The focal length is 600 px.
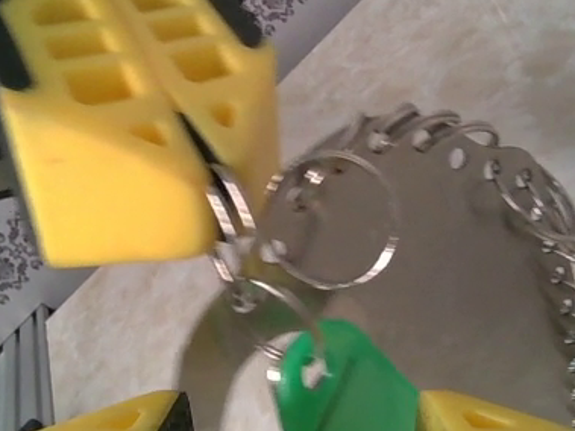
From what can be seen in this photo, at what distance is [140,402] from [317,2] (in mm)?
755

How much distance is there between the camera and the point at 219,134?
0.097 metres

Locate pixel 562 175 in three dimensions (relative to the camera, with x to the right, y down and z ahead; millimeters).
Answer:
(170, -25, 364)

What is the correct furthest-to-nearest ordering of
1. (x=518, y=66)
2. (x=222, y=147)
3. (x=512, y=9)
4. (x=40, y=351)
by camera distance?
(x=40, y=351), (x=512, y=9), (x=518, y=66), (x=222, y=147)

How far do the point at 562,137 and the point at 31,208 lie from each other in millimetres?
360

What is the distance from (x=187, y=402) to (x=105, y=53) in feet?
0.201

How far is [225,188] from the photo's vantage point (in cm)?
9.4

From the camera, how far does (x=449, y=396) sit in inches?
3.42

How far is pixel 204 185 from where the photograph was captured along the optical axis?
3.64 inches

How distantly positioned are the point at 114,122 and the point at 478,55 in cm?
46.5

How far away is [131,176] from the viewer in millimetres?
93

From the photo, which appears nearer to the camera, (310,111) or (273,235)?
(273,235)

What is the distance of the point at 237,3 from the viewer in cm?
12.3

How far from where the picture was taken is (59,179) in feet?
0.319

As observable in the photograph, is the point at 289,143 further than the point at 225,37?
Yes

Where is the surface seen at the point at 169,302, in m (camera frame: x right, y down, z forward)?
(-0.111, 0.082, 0.568)

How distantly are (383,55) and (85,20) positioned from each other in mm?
536

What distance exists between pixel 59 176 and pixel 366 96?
0.506m

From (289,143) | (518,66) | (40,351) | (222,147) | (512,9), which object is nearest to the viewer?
(222,147)

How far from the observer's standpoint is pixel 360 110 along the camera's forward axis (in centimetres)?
57.1

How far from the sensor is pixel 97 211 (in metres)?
0.099

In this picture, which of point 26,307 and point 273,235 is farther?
point 26,307

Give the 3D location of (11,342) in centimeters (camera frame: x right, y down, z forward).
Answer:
(-34.2, 15.6, 74.8)
